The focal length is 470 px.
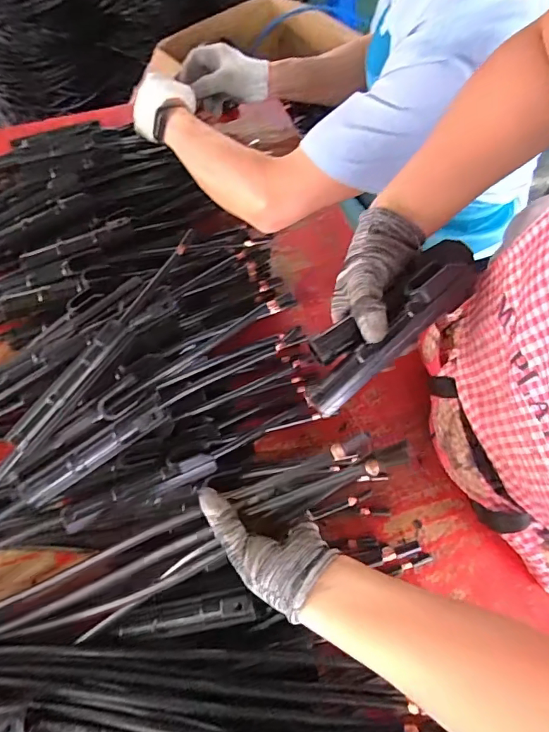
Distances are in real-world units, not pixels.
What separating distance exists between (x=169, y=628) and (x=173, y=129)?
608mm

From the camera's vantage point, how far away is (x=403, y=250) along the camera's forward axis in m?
0.39

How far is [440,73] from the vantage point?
0.46 metres

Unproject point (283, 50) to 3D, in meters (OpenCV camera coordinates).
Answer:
(0.023, -0.778, 1.151)

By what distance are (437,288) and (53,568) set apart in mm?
501

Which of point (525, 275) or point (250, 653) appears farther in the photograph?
point (250, 653)

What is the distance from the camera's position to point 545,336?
293mm

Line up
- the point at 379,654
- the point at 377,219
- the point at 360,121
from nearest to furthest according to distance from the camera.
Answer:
the point at 379,654
the point at 377,219
the point at 360,121

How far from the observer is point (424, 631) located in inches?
12.11

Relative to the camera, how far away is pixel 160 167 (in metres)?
0.72

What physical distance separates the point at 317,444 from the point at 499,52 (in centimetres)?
43.7

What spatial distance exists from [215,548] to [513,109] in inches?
17.11

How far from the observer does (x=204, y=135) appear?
61.4 cm

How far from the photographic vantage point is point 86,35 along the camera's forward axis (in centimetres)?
125.3

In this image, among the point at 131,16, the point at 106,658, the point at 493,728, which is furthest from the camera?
the point at 131,16

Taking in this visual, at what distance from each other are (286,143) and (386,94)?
365mm

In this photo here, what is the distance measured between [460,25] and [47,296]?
55.3 centimetres

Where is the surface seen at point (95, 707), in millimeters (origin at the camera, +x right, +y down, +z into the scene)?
(-160, 304, 416)

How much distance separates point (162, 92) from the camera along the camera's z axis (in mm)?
680

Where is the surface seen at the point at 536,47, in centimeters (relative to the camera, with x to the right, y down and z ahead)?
(20.2, -24.6, 36.0)

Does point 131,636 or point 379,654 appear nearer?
point 379,654

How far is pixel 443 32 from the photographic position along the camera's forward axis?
0.46 metres

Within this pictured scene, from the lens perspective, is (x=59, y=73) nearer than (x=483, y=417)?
No
